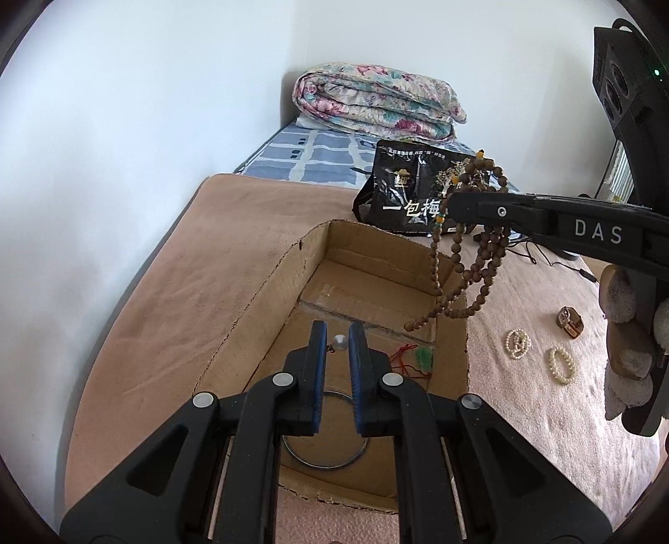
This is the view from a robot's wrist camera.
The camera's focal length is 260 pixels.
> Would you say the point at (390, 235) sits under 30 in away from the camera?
yes
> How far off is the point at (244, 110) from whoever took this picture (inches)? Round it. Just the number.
22
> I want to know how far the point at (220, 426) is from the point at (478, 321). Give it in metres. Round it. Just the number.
0.31
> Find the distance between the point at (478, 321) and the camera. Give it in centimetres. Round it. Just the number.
29
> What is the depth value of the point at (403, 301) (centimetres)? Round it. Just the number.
29
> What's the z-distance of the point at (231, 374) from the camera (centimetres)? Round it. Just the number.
17
